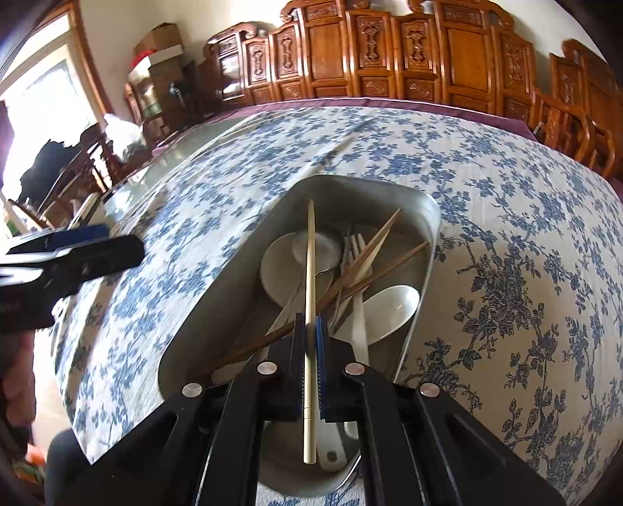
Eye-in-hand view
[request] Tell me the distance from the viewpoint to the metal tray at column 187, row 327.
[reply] 5.2 inches
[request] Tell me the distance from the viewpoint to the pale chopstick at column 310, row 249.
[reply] 6.1 inches
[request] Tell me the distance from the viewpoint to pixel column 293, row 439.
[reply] 4.8 inches
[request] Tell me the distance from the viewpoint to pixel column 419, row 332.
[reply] 6.0 inches
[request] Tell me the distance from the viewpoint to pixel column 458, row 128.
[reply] 13.9 inches
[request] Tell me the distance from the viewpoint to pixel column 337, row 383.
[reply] 2.9 inches
